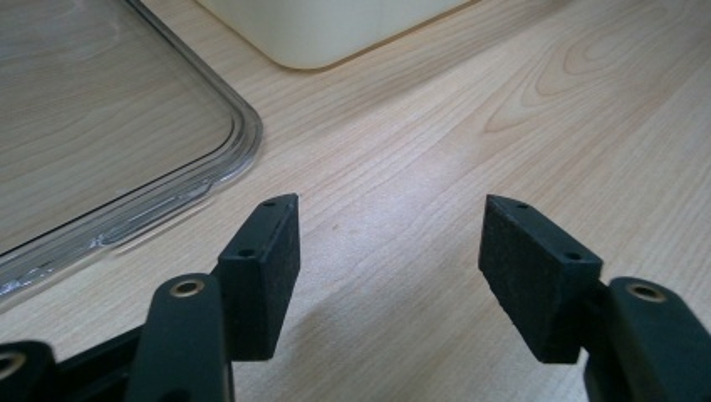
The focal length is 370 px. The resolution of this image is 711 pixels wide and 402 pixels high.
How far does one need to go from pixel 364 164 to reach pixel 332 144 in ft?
0.061

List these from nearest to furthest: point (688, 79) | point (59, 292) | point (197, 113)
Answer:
point (59, 292) < point (197, 113) < point (688, 79)

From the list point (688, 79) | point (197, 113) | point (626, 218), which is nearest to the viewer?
point (626, 218)

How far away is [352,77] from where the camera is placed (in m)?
0.195

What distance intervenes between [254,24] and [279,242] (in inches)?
6.15

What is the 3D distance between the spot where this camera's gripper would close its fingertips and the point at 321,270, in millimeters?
30

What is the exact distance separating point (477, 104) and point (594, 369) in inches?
5.71

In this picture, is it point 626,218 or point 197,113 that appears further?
point 197,113

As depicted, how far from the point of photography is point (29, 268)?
0.122 m

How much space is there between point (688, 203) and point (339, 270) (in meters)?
0.146

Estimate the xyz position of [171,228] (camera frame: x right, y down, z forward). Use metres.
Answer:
(-0.069, 0.010, 0.135)

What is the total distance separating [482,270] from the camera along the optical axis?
0.111 meters

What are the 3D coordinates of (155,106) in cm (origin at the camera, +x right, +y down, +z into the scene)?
(-9.7, -4.6, 17.5)

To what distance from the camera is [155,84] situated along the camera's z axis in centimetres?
18.5

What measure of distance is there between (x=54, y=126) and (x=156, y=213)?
78mm

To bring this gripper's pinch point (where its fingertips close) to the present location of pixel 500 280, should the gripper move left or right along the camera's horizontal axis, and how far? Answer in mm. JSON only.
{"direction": "right", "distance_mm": 26}

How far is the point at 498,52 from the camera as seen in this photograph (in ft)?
0.702

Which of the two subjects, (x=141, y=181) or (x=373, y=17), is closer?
(x=141, y=181)

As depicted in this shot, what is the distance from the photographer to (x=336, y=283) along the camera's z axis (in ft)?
0.407

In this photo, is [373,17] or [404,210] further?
[373,17]

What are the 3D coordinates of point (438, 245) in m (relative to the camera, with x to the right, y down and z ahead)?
(0.030, 0.016, 0.134)

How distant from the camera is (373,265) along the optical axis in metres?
0.129

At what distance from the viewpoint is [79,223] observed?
13.2 cm

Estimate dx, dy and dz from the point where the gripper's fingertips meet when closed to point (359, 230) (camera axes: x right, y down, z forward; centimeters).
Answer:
(-0.8, 0.3, 2.4)

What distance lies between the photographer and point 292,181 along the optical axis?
15.1cm

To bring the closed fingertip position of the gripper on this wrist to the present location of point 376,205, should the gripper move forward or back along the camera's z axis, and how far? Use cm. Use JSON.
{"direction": "forward", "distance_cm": 3.1}

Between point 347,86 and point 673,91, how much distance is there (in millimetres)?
176
